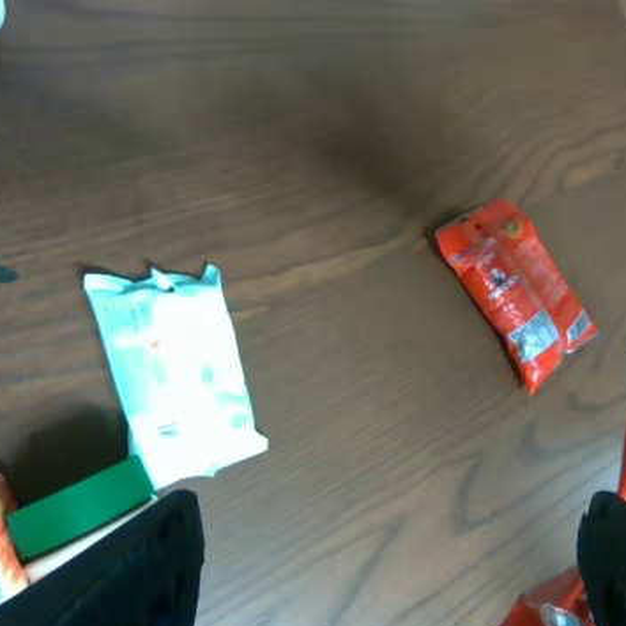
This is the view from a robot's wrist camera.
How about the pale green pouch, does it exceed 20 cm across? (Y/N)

N

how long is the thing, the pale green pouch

around 13.0 cm

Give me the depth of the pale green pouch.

around 34.6 cm

